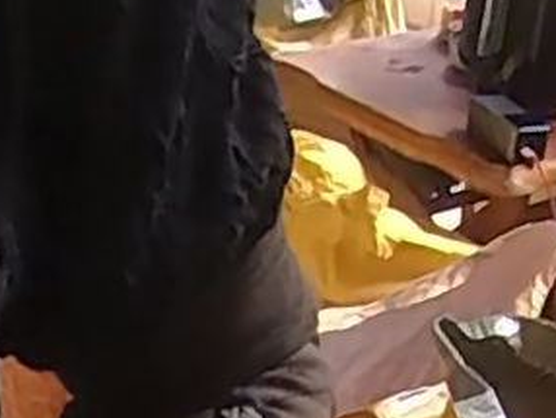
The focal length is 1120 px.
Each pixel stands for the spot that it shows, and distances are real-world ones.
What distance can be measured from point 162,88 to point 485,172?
45.44 inches

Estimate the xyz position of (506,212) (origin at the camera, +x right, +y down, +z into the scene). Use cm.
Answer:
(28.8, 0.5, 140.3)

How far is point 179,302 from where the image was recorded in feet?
0.849

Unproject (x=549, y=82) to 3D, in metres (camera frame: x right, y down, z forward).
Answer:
(0.361, -0.169, 1.478)

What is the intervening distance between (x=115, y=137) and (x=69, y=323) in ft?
0.138

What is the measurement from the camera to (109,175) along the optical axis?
0.753ft

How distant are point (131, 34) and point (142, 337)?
0.074 metres

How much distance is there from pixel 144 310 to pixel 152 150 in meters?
0.040

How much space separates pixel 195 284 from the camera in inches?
10.23

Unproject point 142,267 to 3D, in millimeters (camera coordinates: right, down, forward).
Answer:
(-29, 13, 244)

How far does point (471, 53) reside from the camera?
143.8 cm

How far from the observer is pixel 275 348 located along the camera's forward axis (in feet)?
1.055

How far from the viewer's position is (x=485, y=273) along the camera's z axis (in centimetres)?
86.0

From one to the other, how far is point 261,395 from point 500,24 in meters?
1.217

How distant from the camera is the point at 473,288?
854mm

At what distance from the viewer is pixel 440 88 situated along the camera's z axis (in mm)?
1618

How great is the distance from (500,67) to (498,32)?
59 mm

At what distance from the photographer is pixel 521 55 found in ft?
4.784
